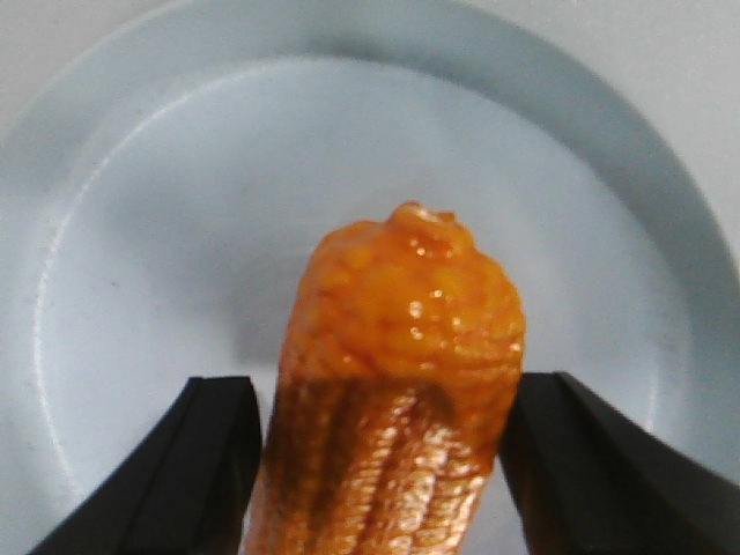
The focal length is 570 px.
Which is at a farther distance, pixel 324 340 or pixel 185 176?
pixel 185 176

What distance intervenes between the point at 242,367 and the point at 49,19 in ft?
0.300

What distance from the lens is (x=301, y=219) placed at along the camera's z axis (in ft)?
0.434

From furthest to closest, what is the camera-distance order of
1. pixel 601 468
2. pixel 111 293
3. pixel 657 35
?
pixel 111 293 > pixel 657 35 > pixel 601 468

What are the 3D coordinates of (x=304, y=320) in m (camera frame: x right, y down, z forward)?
(-0.010, 0.010, 0.097)

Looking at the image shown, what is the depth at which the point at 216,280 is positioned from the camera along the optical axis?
5.40 inches

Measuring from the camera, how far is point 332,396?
9.4 centimetres

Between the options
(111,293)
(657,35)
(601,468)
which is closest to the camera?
(601,468)

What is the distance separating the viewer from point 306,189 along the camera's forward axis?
13.1 centimetres

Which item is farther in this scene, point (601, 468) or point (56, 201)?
point (56, 201)

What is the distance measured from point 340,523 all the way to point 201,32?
0.102 meters

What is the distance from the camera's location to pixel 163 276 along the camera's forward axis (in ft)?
0.450

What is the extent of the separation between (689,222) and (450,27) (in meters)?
0.066

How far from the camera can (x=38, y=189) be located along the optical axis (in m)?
0.130

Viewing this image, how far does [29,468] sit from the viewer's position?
14.8 cm

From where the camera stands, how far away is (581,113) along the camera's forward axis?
0.403 feet

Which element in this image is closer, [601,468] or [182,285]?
[601,468]

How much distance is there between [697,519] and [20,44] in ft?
0.513

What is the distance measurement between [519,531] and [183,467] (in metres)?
0.097

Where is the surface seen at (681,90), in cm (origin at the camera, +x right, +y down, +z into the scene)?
(6.6, -3.6, 12.0)

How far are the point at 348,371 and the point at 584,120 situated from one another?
76mm

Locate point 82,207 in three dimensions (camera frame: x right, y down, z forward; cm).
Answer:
(-6.6, -1.3, 13.4)

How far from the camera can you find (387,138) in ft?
0.415
